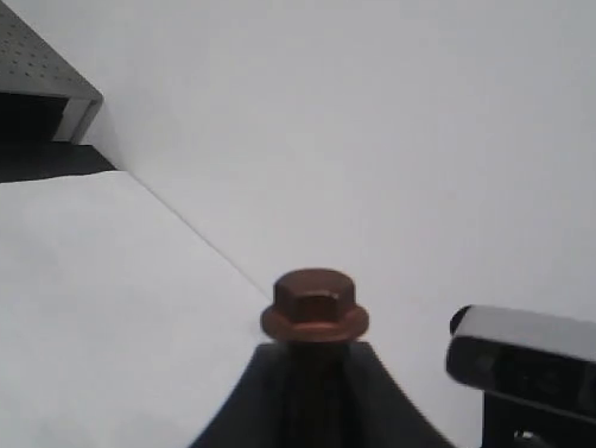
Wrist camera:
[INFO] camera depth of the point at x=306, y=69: 73.3 cm
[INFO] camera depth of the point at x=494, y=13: 63.7 cm
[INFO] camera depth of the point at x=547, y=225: 64.4 cm
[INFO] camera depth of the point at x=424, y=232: 70.2 cm
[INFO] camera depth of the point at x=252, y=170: 78.8 cm
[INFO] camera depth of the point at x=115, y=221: 73.9 cm
